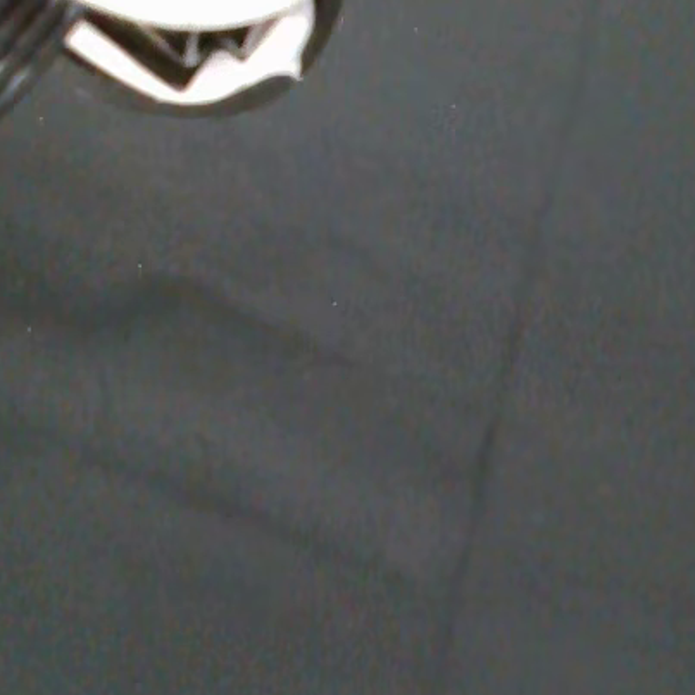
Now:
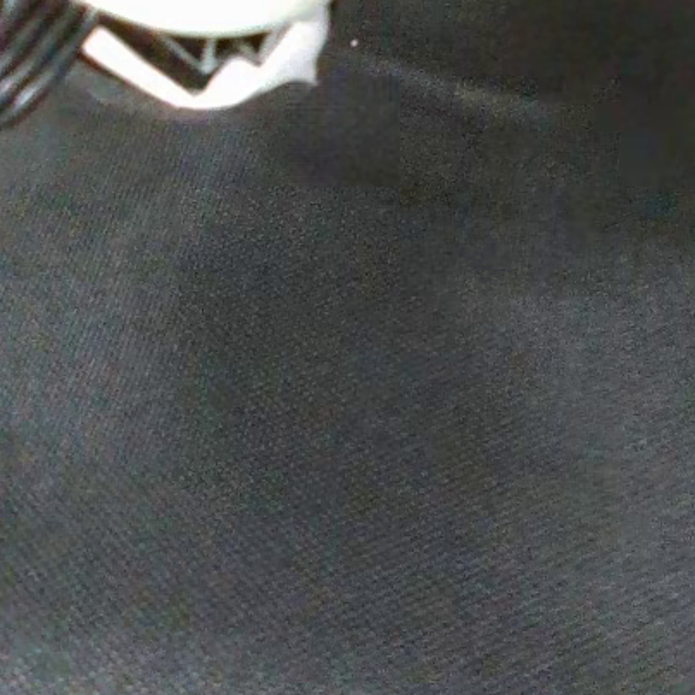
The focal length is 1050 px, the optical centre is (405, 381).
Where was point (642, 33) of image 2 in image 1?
[436, 327]
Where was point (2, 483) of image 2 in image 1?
[200, 456]
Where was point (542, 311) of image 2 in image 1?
[384, 432]
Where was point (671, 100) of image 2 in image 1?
[440, 359]
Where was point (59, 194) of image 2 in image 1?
[217, 342]
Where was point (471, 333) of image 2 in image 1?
[360, 435]
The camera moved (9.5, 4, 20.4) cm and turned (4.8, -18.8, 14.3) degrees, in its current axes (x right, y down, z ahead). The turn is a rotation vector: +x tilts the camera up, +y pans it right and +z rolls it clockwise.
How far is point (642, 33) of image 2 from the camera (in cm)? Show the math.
In image 1: (436, 327)
Lens distortion: small
Corrected for the turn = (436, 327) rotated by (-4.8, 18.8, -14.3) degrees = (789, 363)
Parallax in y = 363 − 33 = 330 px
Pixels from centre = 363 − 381 = -18 px
Depth = (focal length × move down − pixels from centre × move ahead) / parallax = (1050 × 4 − (-18) × 20.4) / 330 = (4200 − (-367.2)) / 330 = 4567.2 / 330 = 13.8 cm
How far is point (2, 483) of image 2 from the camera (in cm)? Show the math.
In image 1: (200, 456)
Lens distortion: small
Corrected for the turn = (200, 456) rotated by (-4.8, 18.8, -14.3) degrees = (580, 550)
Parallax in x = 580 − 2 = 578 px
Pixels from centre = 580 − 405 = 175 px
Depth = (focal length × move right − pixels from centre × move ahead) / parallax = (1050 × 9.5 − 175 × 20.4) / 578 = (9975 − 3570) / 578 = 6405 / 578 = 11.1 cm
